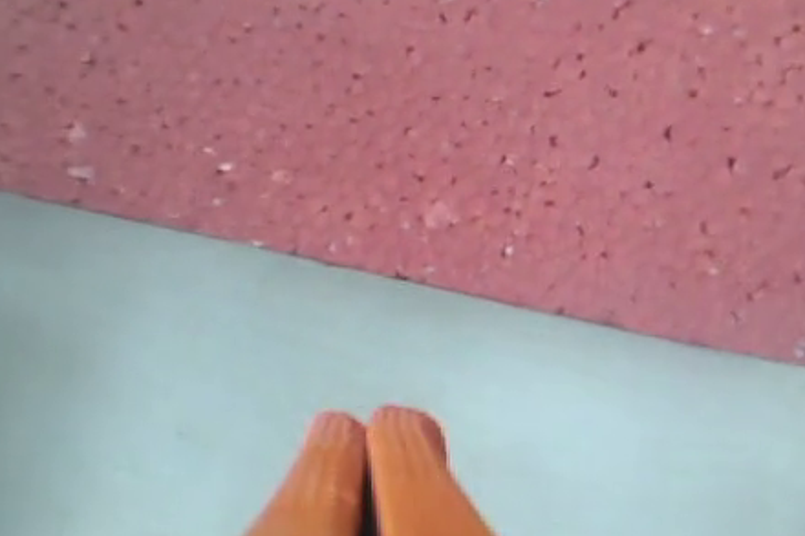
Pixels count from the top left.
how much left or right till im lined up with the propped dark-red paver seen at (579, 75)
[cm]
Close to 3.8 centimetres to the right.
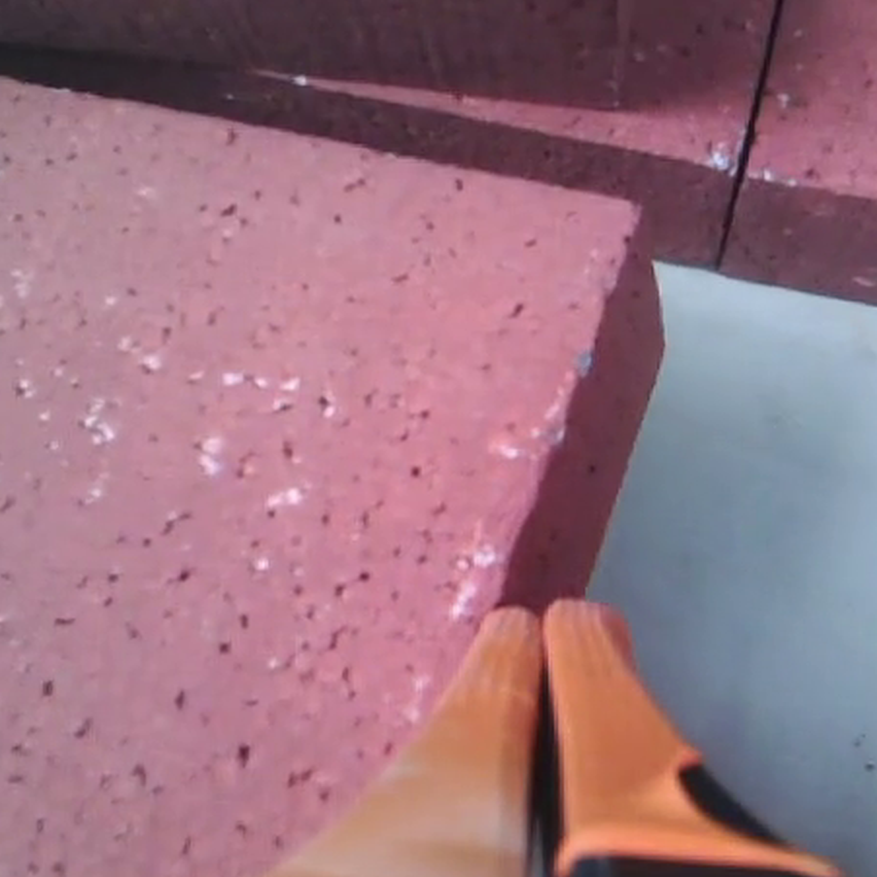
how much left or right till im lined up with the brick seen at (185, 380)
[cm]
Close to 5.0 centimetres to the left.
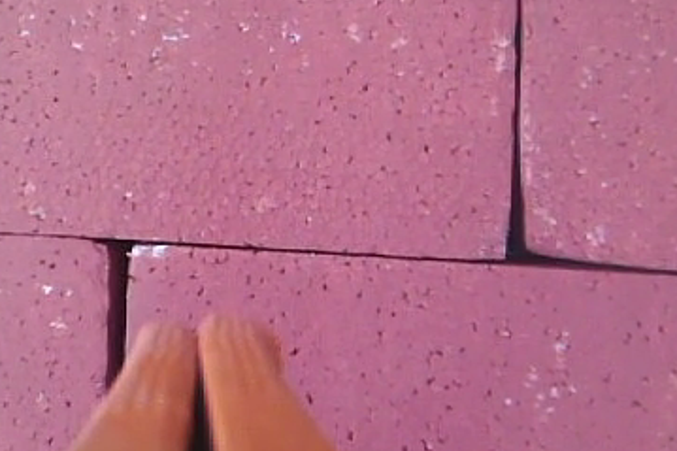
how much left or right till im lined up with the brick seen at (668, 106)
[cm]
Close to 13.1 centimetres to the right.
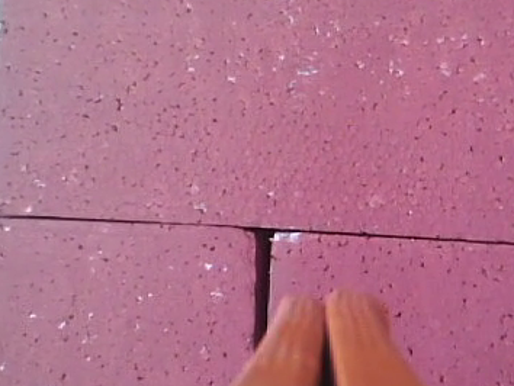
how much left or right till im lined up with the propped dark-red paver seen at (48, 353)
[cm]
Close to 11.6 centimetres to the left.
